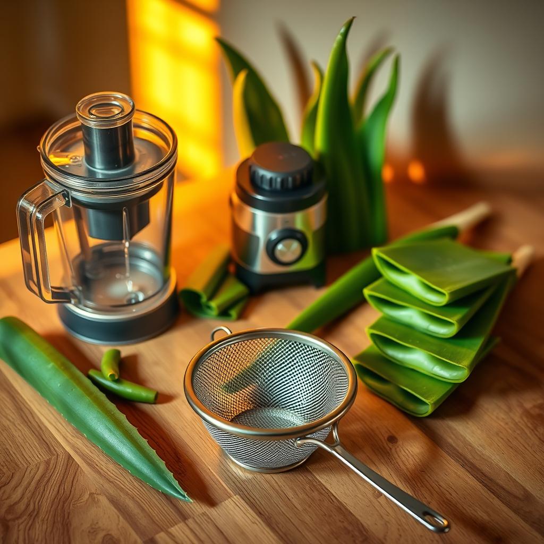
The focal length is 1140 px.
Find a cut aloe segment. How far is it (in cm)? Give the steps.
Pixel: (440, 349)
Edge pixels: (385, 356), (494, 323)
Size in pixels = sqrt((494 - 385)^2 + (356 - 323)^2) = 114 px
Actual size ≈ 10.7 cm
Depth = focal length * actual size / size in pixels = 1140 * 10.7 / 114 = 107.0 cm
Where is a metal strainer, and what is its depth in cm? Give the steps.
Pixel: (282, 405)
Edge pixels: (200, 350), (448, 523)
Size in pixels = sqrt((448 - 200)^2 + (523 - 350)^2) = 302 px
Actual size ≈ 27.3 cm
Depth = focal length * actual size / size in pixels = 1140 * 27.3 / 302 = 103.1 cm
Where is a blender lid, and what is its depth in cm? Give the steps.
Pixel: (108, 146)
Edge pixels: (39, 150), (177, 142)
Size in pixels = sqrt((177 - 39)^2 + (150 - 142)^2) = 138 px
Actual size ≈ 12.9 cm
Depth = focal length * actual size / size in pixels = 1140 * 12.9 / 138 = 106.6 cm
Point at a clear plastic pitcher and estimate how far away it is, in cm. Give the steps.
Pixel: (104, 221)
Edge pixels: (104, 92), (106, 342)
Size in pixels = sqrt((106 - 104)^2 + (342 - 92)^2) = 250 px
Actual size ≈ 24.2 cm
Depth = focal length * actual size / size in pixels = 1140 * 24.2 / 250 = 110.4 cm
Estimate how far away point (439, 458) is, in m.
1.027
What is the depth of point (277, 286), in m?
1.211
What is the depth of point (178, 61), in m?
1.592
